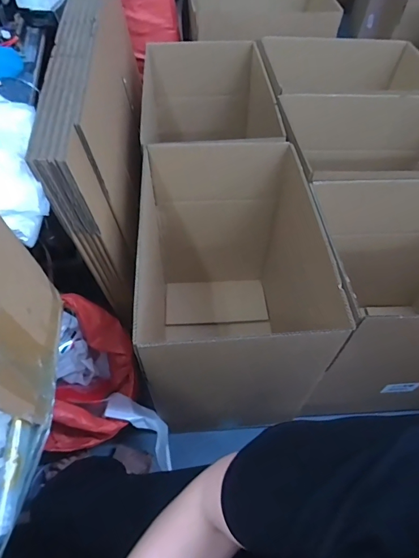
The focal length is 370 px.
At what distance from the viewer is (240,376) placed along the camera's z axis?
0.76 meters

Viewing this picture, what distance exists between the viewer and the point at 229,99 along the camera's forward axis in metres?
1.41

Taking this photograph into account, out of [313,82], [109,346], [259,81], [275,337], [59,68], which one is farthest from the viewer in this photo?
[313,82]

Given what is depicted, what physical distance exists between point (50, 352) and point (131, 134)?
818 millimetres

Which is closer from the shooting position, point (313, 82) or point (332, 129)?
point (332, 129)

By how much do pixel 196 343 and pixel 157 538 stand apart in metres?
0.30

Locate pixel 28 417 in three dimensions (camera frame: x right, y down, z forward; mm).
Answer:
(-195, 149, 401)

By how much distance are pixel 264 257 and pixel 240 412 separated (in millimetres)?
529

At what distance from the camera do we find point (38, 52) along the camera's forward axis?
1002 mm

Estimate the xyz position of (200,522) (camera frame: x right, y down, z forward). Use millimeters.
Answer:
(-8, 227, 347)

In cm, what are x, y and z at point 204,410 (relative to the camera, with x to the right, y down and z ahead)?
(-1.3, 32.1, 90.7)

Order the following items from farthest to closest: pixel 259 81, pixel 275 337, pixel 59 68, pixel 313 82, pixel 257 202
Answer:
1. pixel 313 82
2. pixel 259 81
3. pixel 257 202
4. pixel 59 68
5. pixel 275 337

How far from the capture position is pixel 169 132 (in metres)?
1.53

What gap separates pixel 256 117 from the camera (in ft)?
4.51

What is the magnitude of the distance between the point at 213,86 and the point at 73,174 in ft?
3.15

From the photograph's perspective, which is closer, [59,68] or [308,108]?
[59,68]

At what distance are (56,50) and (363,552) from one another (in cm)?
99.7

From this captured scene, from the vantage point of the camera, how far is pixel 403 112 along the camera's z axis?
1.12m

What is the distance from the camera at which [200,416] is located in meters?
0.94

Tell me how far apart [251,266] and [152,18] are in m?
1.01

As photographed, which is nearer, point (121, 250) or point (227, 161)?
point (121, 250)

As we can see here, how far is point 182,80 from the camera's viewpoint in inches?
54.44

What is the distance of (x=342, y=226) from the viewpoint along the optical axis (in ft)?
4.49
